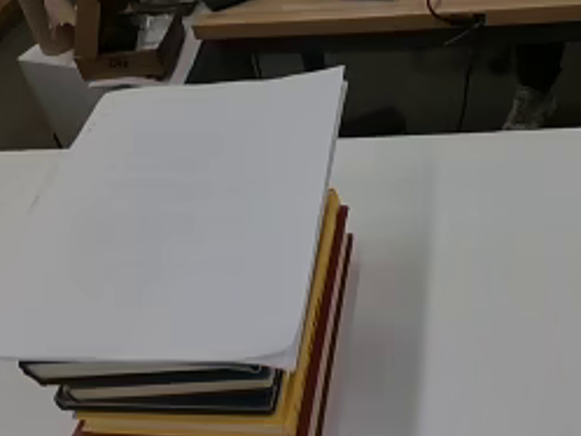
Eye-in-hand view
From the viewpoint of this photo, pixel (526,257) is sixty-two centimetres away.
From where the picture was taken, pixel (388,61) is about two hundred fifty-four centimetres away.
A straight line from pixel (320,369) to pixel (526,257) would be twenty-two centimetres long.
